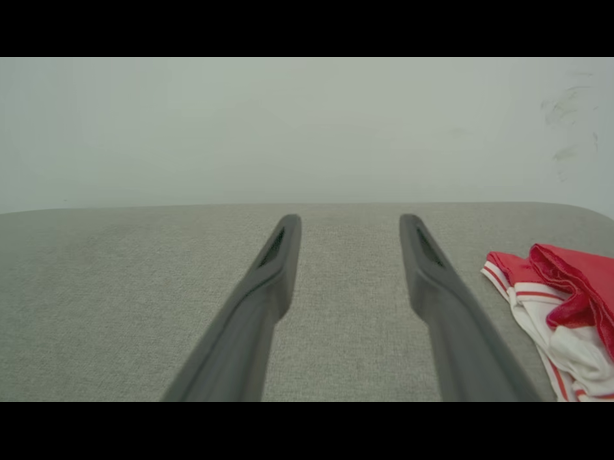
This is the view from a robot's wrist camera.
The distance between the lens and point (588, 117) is 490 mm.
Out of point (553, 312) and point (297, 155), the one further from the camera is point (297, 155).
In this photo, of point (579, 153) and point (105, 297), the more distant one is point (579, 153).
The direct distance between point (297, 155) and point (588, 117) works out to 548 mm.
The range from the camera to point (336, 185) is 664 mm.
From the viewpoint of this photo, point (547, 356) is 214 mm away.
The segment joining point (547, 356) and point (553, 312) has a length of 34 mm.
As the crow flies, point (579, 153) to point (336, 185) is 470 mm.
